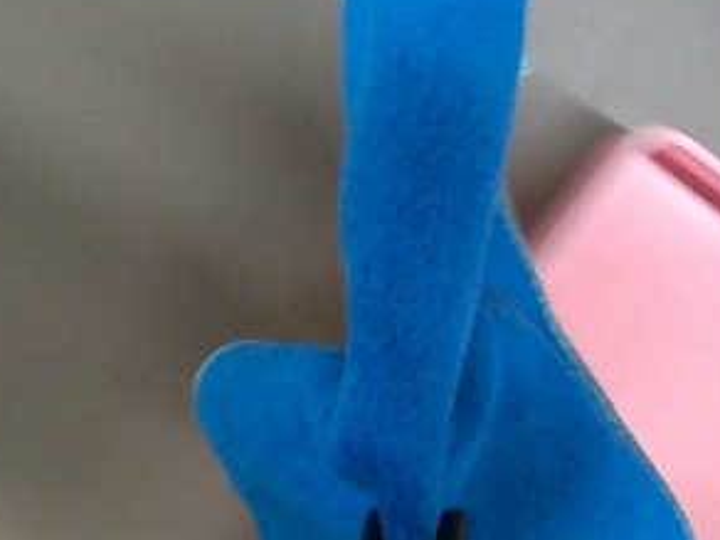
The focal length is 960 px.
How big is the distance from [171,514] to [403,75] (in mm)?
405

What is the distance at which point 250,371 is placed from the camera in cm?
18.7

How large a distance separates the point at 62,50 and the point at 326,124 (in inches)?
4.89

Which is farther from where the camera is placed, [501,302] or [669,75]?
[669,75]

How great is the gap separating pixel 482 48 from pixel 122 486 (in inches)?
16.12

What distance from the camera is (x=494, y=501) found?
160 mm

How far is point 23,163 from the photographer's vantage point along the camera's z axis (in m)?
0.464

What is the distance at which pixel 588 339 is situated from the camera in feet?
1.476

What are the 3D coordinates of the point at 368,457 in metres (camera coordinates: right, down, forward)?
(0.002, 0.027, 0.142)

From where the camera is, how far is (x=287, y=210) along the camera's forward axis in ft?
1.491

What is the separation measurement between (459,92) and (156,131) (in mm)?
336

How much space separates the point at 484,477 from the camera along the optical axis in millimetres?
161

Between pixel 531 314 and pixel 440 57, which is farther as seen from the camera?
pixel 531 314

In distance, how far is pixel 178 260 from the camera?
467mm

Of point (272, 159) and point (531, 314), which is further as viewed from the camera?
point (272, 159)

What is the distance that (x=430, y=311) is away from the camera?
0.139 m

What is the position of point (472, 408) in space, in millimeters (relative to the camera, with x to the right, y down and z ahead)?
(19, 23, 161)

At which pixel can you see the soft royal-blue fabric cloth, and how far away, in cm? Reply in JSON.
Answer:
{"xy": [440, 353], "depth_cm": 14.0}
